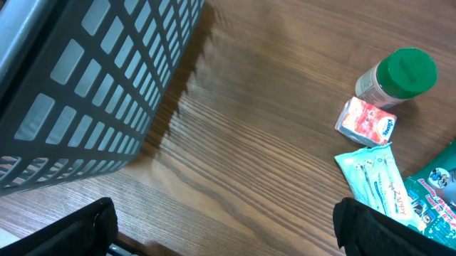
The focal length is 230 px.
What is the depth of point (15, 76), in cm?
10.4
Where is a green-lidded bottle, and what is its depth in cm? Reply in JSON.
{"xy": [397, 73], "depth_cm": 30.1}
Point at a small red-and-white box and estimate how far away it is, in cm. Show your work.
Position in the image: (365, 121)
Edges: (341, 112), (390, 135)
Size in pixels = √((390 − 341)² + (135 − 112)²) = 54 px
Actual size ≈ 7.7 cm
Distance = focal length × actual size / size in pixels = 230 × 7.7 / 54 = 32.8 cm
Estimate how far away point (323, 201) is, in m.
0.345
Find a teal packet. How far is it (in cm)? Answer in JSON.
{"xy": [376, 177], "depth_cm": 32.4}
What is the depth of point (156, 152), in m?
0.362
